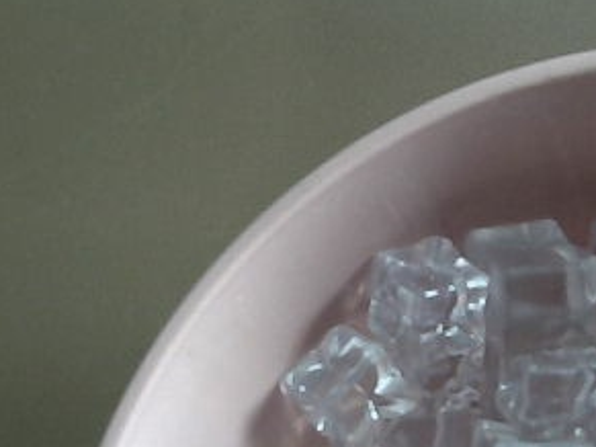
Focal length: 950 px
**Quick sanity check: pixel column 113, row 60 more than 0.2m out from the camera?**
Yes.

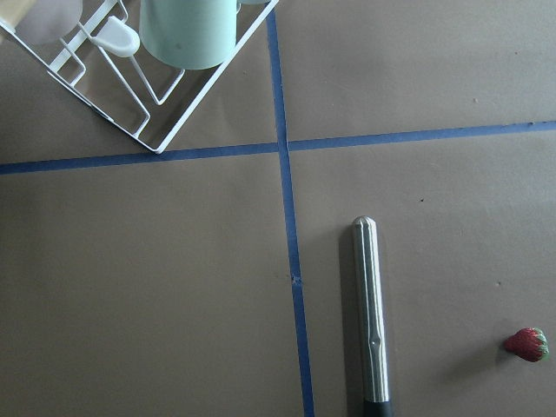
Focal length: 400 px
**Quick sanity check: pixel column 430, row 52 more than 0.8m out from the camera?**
No.

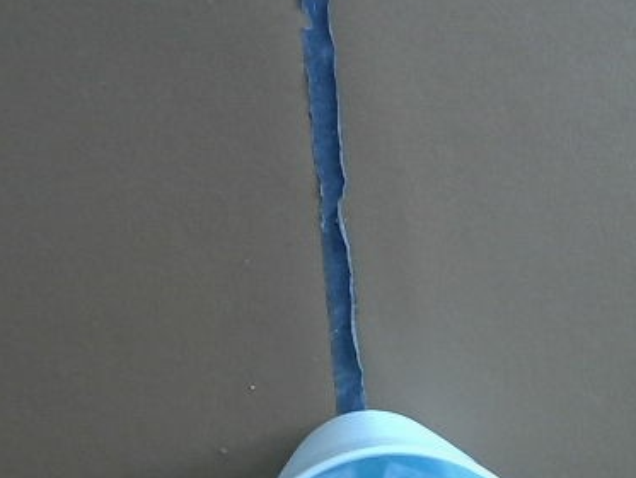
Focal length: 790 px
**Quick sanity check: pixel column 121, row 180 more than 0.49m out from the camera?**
No.

